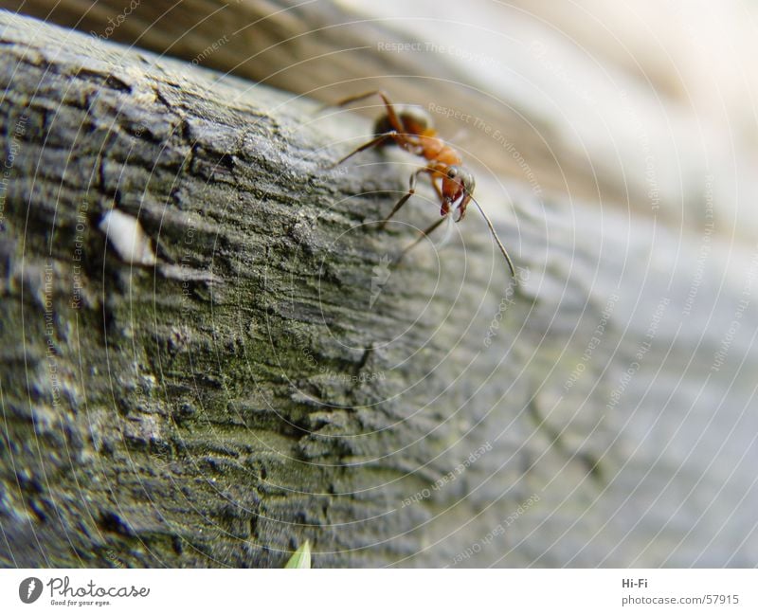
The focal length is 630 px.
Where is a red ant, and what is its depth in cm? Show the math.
Position in the image: (437, 166)
Opposite edges: (367, 92), (514, 276)
Size in the image = √((514 − 367)² + (276 − 92)²) = 236 px
Physical size ≈ 1.2 cm
Depth = focal length × physical size ÷ size in the image = 630 × 1.2 ÷ 236 = 3.2 cm
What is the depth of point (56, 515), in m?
0.025
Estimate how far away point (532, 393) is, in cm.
3.4
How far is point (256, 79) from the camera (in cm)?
2.8
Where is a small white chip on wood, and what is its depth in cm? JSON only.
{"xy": [128, 238], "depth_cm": 2.4}
